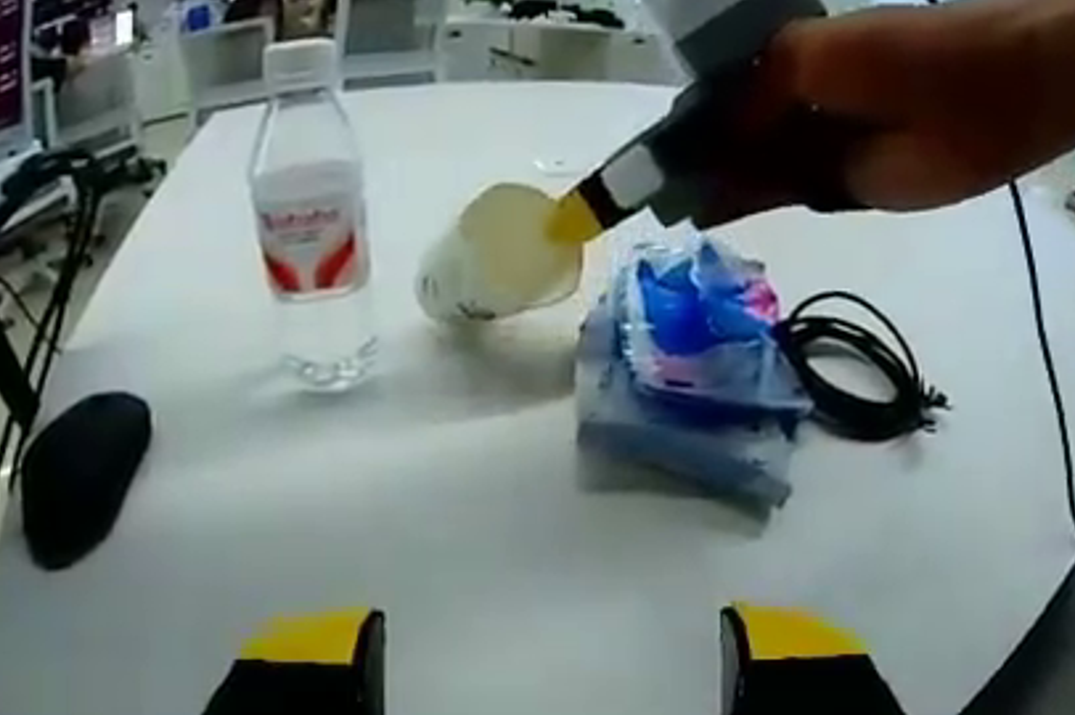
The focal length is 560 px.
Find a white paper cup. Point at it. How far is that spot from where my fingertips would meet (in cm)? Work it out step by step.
Where the fingertips would meet: at (543, 585), depth ~ 12.4 cm
White paper cup: at (493, 268), depth ~ 27.3 cm
Ahead = object depth - fingertip depth = 27.3 - 12.4 = 14.9 cm
Right of the fingertips ~ -2.8 cm
Down from the fingertips ~ -10.0 cm
Straight-line distance = sqrt(ahead**2 + right**2 + down**2) = sqrt(14.9**2 + (-2.8)**2 + (-10.0)**2) = 18.2 cm
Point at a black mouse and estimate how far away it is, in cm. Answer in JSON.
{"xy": [80, 459], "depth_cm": 19.2}
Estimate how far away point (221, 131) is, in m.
0.743
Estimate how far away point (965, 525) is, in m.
0.233
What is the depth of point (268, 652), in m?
0.086
